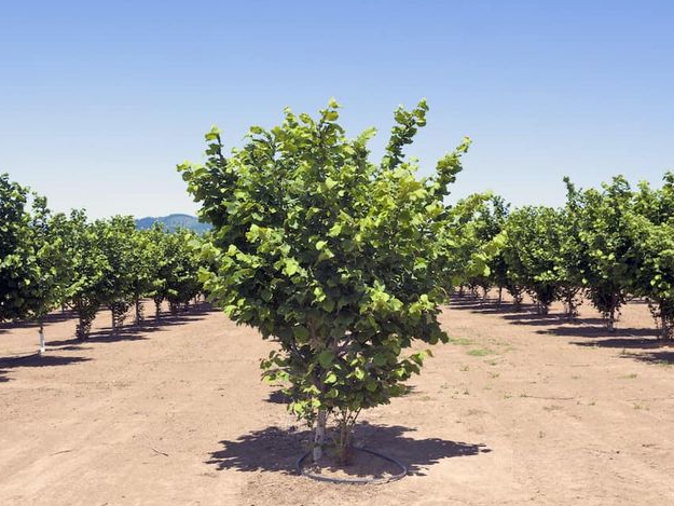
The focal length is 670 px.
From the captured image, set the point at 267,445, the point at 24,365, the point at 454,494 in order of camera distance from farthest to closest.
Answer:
the point at 24,365, the point at 267,445, the point at 454,494

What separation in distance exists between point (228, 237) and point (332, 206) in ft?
6.66

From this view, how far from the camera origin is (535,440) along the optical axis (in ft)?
44.4

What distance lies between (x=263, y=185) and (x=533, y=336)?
27138 mm

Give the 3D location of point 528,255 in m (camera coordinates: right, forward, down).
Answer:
(12.63, 43.96, 0.14)

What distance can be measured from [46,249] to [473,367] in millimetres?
16317

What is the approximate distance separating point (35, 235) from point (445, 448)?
2058 centimetres

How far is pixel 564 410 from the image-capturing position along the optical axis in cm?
1637

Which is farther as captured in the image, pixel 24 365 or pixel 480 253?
pixel 24 365

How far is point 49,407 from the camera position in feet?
58.7

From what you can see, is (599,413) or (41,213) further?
(41,213)

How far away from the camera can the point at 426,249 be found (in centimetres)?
1096

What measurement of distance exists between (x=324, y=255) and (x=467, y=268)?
281 cm

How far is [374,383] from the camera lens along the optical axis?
34.7 ft

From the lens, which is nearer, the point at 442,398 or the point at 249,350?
the point at 442,398

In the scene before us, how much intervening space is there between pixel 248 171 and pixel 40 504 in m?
6.03

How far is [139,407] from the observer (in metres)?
17.8

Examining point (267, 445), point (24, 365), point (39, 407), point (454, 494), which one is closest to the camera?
point (454, 494)

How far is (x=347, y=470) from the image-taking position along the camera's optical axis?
37.4ft

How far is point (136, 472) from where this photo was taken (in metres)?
11.7

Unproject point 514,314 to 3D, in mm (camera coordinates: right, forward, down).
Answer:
(13748, 51625, 4748)

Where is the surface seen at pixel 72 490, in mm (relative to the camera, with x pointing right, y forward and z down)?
(-4249, 10756, 3815)

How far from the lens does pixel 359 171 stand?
1086cm
